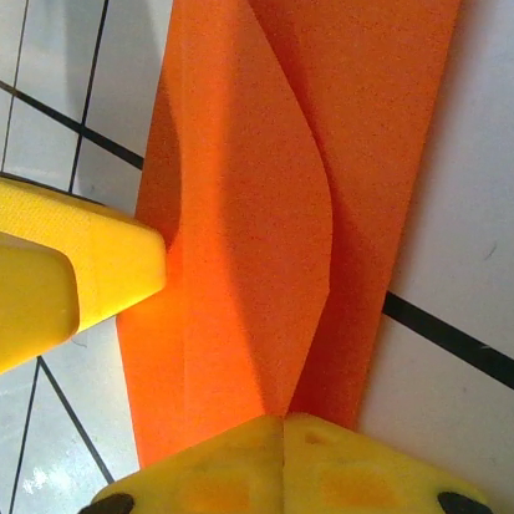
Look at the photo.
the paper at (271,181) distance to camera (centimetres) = 10.2
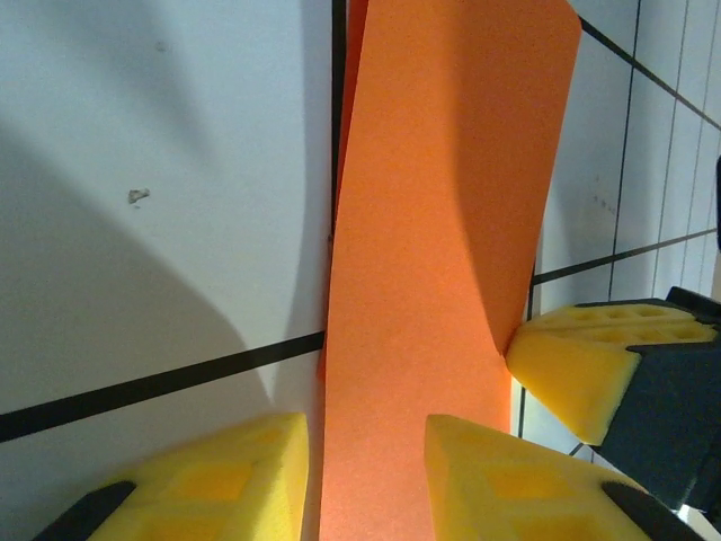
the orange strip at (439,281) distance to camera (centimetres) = 12.5
